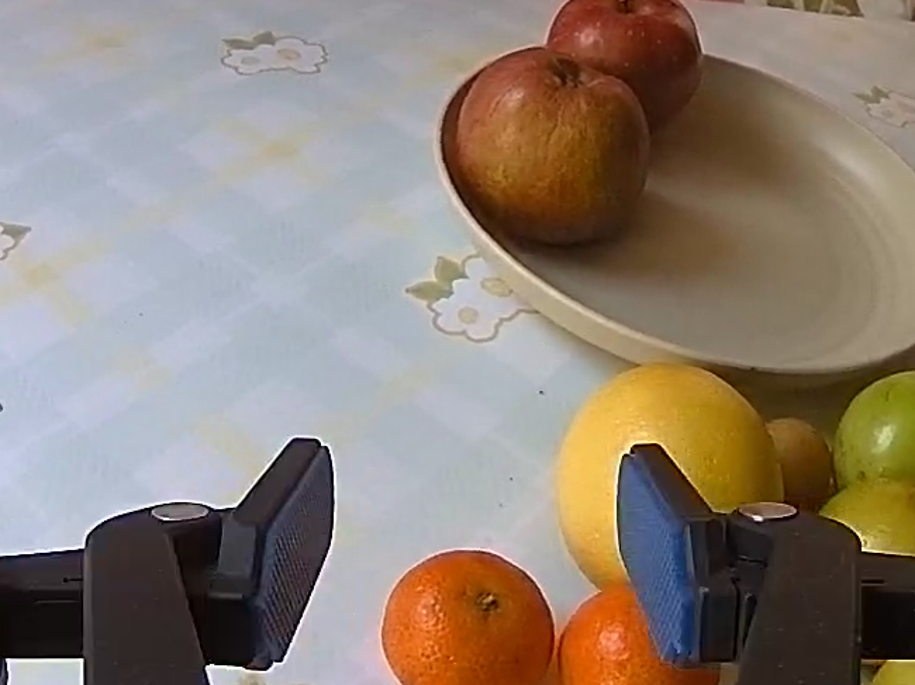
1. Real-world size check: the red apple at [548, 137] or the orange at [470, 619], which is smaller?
orange
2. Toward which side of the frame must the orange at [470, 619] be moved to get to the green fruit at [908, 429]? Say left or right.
right
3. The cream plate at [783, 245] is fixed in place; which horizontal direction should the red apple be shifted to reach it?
right
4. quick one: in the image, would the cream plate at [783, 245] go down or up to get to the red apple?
up
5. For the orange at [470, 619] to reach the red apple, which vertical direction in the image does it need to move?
up
